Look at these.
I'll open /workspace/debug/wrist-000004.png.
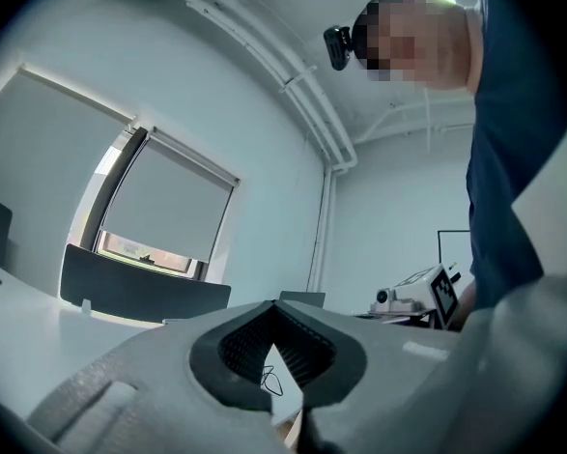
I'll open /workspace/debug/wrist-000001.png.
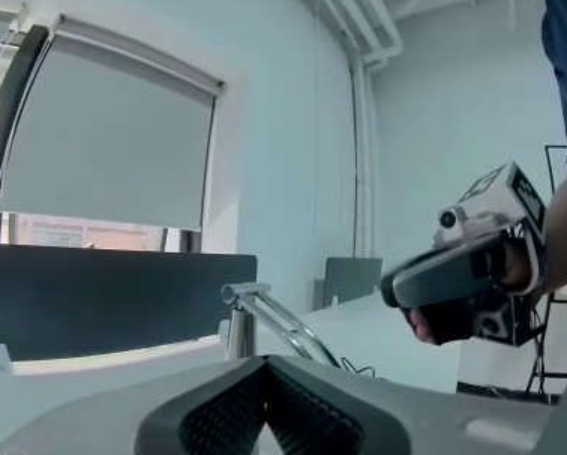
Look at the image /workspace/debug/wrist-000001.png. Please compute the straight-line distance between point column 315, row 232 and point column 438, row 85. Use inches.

About 69.0 in.

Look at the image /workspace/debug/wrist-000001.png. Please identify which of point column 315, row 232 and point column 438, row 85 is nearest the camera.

Point column 315, row 232 is closest.

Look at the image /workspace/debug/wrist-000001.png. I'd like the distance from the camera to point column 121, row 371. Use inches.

Somewhere near 14.7 in.

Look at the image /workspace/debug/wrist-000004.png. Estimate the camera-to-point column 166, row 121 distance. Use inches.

The camera is 24.6 in from point column 166, row 121.

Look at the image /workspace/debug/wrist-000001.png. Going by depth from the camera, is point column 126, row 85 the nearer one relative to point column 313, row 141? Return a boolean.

true

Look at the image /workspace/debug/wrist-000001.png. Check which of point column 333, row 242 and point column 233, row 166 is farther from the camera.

It's point column 333, row 242.

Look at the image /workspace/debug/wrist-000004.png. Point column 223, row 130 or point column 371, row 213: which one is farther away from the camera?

Point column 371, row 213 is the more distant one.

